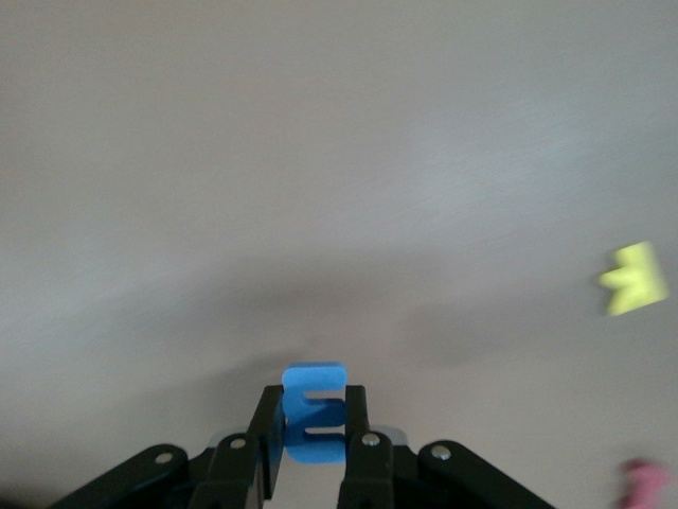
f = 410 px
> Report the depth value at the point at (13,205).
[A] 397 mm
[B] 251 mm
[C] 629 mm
B
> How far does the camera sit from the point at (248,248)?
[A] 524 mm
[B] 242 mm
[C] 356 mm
B
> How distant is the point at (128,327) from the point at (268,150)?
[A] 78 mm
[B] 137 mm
B
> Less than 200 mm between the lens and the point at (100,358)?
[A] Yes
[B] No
B
